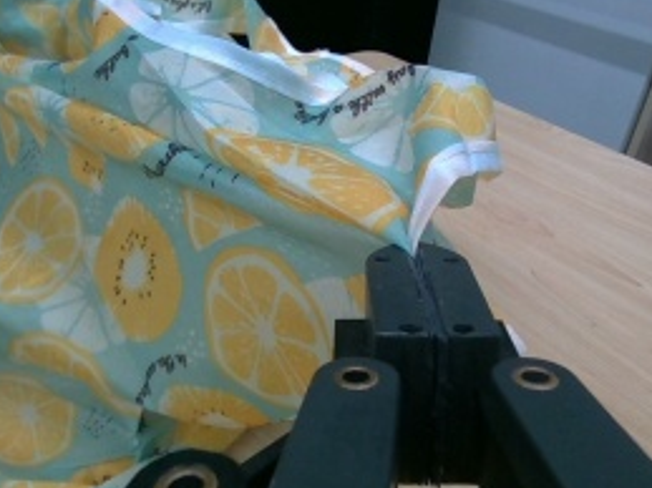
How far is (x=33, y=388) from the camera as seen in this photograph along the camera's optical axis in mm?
225

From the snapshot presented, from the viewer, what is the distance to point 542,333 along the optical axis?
319mm

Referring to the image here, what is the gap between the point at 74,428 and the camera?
21.9 centimetres

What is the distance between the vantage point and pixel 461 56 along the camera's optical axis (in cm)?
167.1

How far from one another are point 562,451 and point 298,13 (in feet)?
5.098

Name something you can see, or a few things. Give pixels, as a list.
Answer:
- cloth [119,232]

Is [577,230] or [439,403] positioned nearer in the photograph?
[439,403]

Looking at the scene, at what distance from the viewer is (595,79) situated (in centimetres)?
139.6

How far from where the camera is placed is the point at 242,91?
0.576 ft

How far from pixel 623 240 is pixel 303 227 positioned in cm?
34.6

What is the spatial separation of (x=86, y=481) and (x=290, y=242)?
134mm

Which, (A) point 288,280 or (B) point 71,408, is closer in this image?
(A) point 288,280

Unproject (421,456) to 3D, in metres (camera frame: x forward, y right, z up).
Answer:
(0.081, 0.014, -0.032)

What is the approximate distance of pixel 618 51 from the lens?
1.331 m

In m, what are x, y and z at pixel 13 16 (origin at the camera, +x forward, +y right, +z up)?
(0.285, -0.155, 0.114)

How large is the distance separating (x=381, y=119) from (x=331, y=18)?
1.484 meters

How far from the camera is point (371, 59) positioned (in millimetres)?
738

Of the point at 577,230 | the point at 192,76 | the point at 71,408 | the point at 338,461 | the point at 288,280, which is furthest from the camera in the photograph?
the point at 577,230
